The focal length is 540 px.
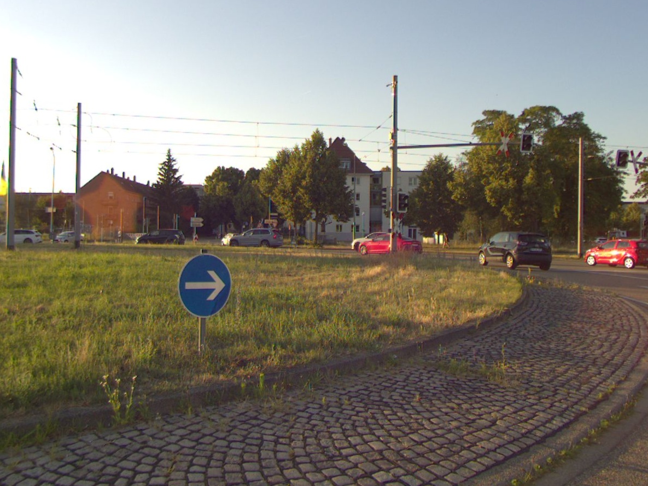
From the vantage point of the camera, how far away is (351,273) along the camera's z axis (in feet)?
45.2

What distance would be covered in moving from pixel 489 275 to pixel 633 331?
22.0 feet

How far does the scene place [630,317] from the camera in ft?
30.7

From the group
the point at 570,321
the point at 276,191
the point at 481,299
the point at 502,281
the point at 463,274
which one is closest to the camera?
the point at 570,321

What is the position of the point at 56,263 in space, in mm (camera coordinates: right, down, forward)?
(-6638, 486, 12735)

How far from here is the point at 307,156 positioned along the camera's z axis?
56.4 meters

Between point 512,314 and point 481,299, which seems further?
point 481,299

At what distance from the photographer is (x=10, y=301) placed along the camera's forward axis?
7.05 meters

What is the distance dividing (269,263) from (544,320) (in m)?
9.14

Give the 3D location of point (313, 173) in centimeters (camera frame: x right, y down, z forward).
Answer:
(-122, -700, 5606)

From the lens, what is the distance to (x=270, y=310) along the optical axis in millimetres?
7511

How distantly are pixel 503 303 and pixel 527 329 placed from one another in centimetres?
183

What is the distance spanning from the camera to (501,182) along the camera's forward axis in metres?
45.1

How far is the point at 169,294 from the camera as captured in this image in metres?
4.82

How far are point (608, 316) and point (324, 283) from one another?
16.7 ft

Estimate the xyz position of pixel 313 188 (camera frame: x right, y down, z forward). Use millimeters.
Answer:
(-1265, -5537, 56968)

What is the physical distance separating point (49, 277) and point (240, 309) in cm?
436

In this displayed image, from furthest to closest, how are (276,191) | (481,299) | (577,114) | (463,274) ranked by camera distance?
1. (276,191)
2. (577,114)
3. (463,274)
4. (481,299)

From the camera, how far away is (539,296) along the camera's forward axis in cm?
1166

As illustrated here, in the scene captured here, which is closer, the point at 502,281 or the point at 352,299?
the point at 352,299

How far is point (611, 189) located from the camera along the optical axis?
61469 millimetres

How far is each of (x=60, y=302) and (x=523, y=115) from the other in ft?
168

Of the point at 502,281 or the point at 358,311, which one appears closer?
the point at 358,311
